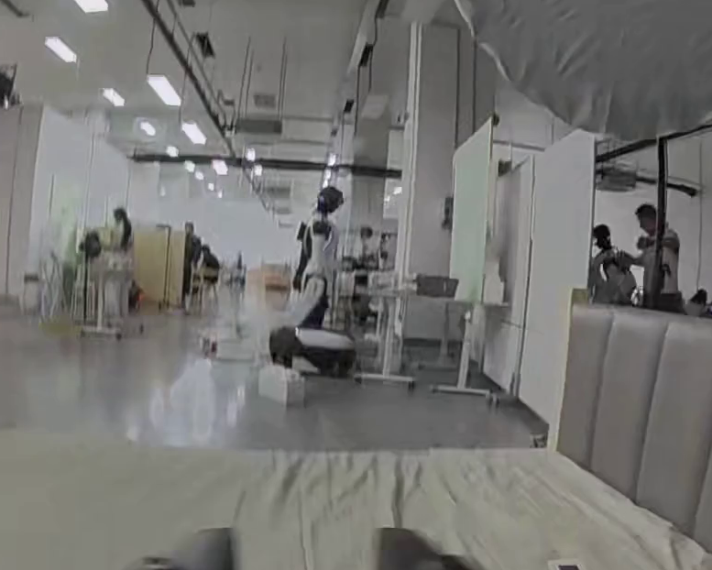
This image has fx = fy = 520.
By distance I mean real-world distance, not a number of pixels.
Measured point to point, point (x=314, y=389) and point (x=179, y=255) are 403 centimeters apart.
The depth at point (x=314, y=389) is 366 centimeters.
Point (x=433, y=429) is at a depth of 292 centimeters.
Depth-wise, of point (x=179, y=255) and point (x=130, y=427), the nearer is point (x=130, y=427).
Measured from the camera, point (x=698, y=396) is 70 centimeters away.
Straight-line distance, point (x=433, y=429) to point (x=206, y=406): 137 centimeters.
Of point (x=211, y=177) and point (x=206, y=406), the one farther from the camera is point (x=211, y=177).
